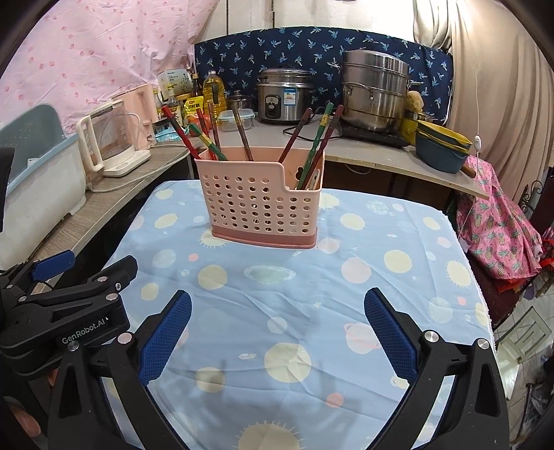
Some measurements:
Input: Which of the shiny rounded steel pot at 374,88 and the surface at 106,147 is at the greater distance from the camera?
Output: shiny rounded steel pot at 374,88
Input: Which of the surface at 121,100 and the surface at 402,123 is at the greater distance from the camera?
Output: surface at 402,123
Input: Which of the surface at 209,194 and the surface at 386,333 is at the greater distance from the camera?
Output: surface at 209,194
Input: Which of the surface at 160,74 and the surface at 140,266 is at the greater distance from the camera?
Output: surface at 160,74
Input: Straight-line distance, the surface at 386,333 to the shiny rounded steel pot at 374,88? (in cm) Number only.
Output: 78.5
